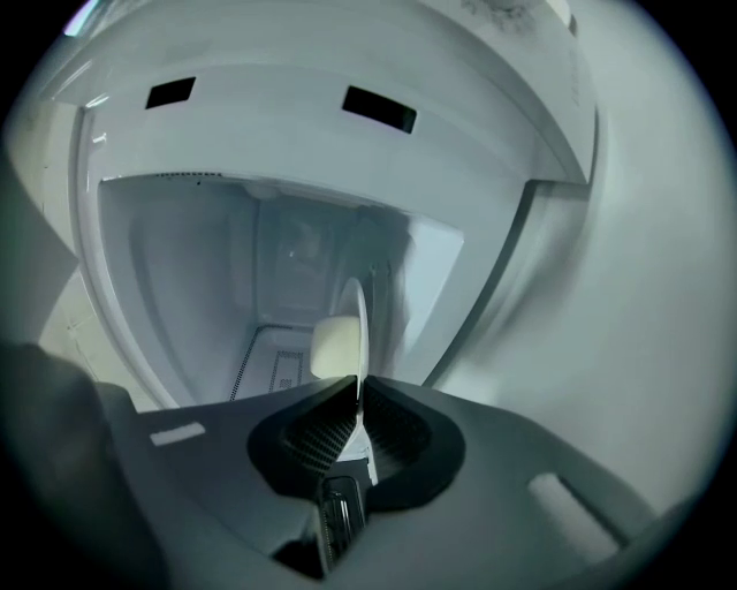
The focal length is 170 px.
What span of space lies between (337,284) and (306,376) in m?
0.194

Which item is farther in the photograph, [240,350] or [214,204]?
[240,350]

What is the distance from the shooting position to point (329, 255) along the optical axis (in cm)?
32.4

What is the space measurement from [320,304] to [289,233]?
0.531 feet

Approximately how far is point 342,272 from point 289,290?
4.91 inches

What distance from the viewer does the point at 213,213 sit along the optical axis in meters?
0.161

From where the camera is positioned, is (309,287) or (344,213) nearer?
(344,213)

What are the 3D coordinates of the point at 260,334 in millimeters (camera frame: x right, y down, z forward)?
(-231, 93, 338)

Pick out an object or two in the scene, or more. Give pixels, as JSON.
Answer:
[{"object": "plate", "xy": [358, 311]}]

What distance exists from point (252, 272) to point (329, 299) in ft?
0.543

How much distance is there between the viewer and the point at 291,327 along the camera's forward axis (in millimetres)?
377

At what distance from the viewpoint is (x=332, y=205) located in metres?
0.273

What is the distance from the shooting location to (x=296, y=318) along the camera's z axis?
37.7 cm

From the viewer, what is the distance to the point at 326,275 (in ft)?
1.128

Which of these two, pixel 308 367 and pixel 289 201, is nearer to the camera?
pixel 289 201

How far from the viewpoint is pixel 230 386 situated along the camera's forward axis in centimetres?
22.1

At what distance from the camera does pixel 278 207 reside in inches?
10.79

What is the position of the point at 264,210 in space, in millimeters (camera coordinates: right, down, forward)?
(-185, -147, 269)
